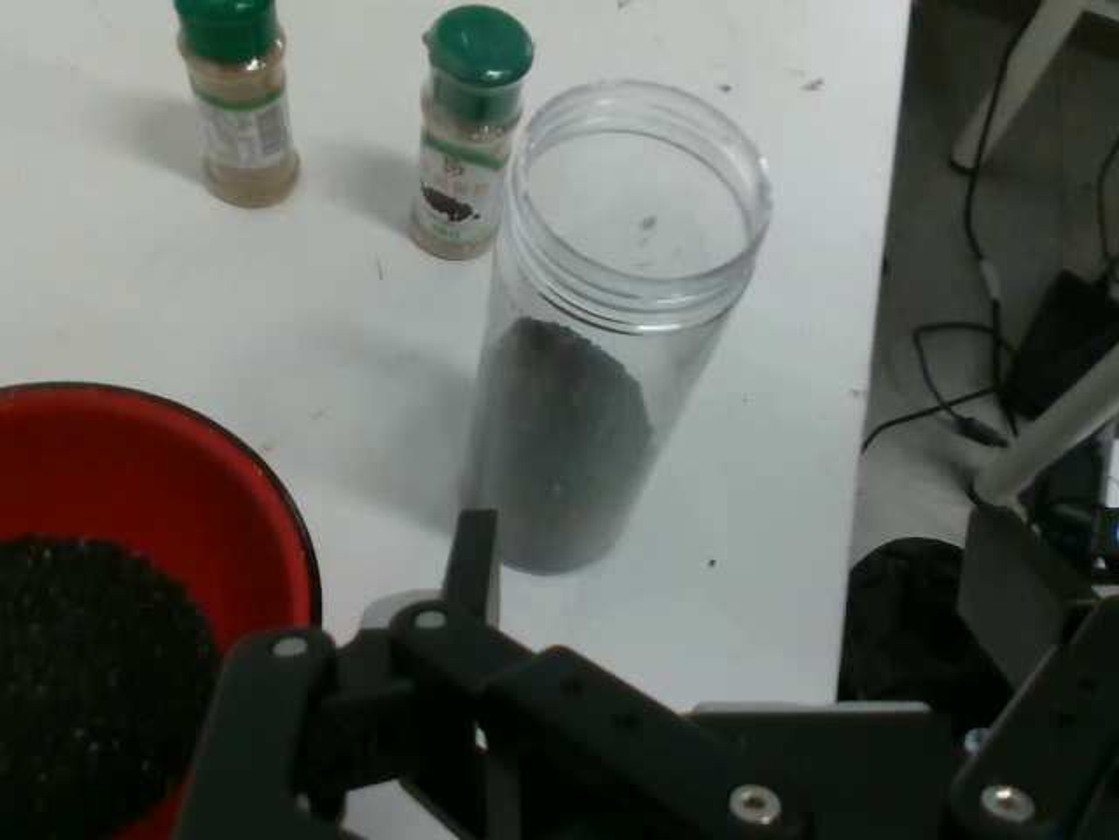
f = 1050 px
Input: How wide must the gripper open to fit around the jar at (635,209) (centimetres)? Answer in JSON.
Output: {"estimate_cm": 5.8}
